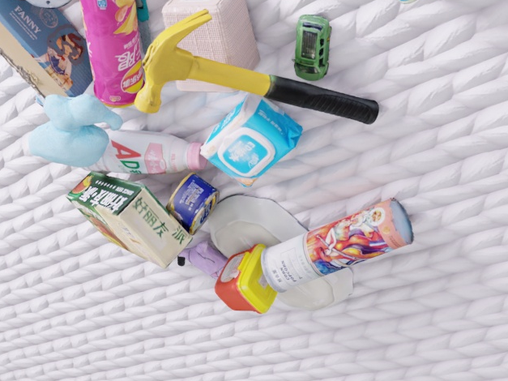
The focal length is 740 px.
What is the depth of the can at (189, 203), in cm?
110.0
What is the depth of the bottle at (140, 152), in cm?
109.8
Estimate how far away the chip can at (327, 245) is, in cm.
105.9
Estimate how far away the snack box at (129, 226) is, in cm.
112.6
